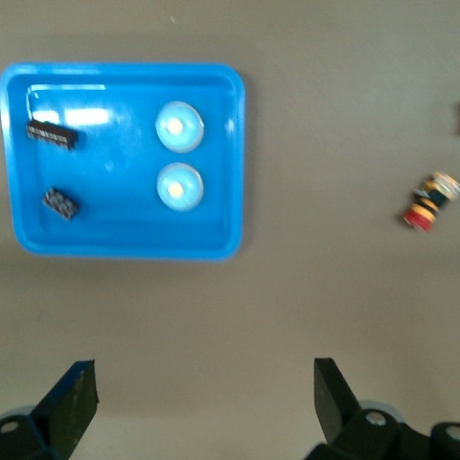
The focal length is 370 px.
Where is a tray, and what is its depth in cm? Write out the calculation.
Pixel: (110, 103)
Opposite edges: (6, 161), (243, 161)
Apparent size = 243 - 6 = 237 px
Physical size: about 32.8 cm
Depth = focal length * physical size / apparent size = 370 * 32.8 / 237 = 51.2 cm
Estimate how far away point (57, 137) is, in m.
0.51
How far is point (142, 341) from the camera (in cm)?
60.9
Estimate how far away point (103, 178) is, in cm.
54.8
